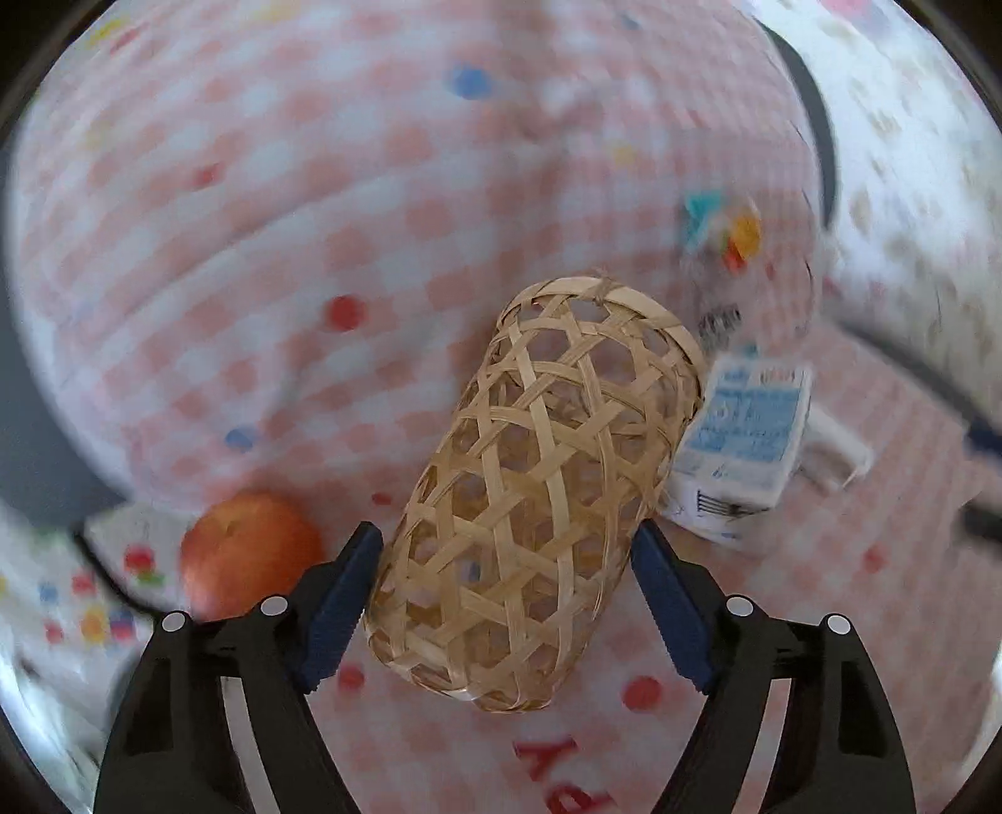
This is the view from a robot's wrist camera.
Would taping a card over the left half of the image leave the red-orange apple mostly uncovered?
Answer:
no
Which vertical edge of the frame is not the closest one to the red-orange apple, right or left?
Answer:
right
